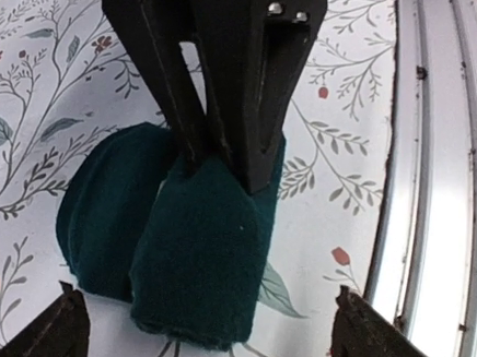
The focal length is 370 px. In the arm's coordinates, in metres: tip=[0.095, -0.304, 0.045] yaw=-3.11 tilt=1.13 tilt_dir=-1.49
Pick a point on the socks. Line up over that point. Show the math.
Socks: at (179, 251)
Spot straight below the gripper: (210, 316)
Offset right in the picture: about -0.009 m
Offset up in the picture: about 0.019 m
Picture right, in the arm's axes = (cos(yaw), sin(yaw)) = (cos(-3.11), sin(-3.11)) = (-1.000, -0.032)
Picture up, in the arm's axes = (-sin(yaw), cos(yaw)) = (0.032, -1.000)
Move = offset right * picture right + offset up * picture up = -0.009 * (-1.000, -0.032) + 0.019 * (0.032, -1.000) = (0.010, -0.019) m
Target = tip + move = (0.095, -0.304) + (0.010, -0.019) = (0.105, -0.323) m
Distance to move = sqrt(0.010^2 + (-0.019)^2) = 0.021 m
Lined up before the move (within 0.02 m)? 0.021 >= 0.02, so no
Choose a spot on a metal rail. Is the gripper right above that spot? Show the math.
Metal rail: at (474, 197)
Spot straight below the gripper: (210, 316)
Offset right in the picture: about 0.117 m
Offset up in the picture: about 0.043 m
Picture right, in the arm's axes = (cos(yaw), sin(yaw)) = (cos(-3.11), sin(-3.11)) = (-1.000, -0.032)
Picture up, in the arm's axes = (-sin(yaw), cos(yaw)) = (0.032, -1.000)
Move = offset right * picture right + offset up * picture up = 0.117 * (-1.000, -0.032) + 0.043 * (0.032, -1.000) = (-0.116, -0.047) m
Target = tip + move = (0.095, -0.304) + (-0.116, -0.047) = (-0.021, -0.351) m
Distance to move = sqrt((-0.116)^2 + (-0.047)^2) = 0.125 m
Lined up (within 0.02 m)? 0.125 >= 0.02, so no
